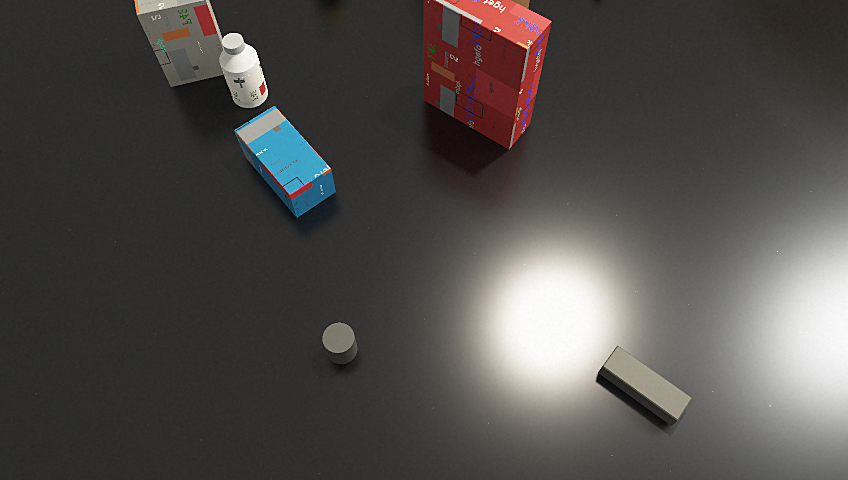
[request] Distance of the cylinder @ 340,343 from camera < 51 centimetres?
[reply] No
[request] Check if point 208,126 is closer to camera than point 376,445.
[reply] No
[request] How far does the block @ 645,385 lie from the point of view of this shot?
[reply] ~90.0 centimetres
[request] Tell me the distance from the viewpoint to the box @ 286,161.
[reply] ~101.0 centimetres
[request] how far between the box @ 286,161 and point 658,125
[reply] ~56.5 centimetres
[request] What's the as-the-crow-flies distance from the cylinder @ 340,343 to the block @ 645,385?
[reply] ~38.1 centimetres
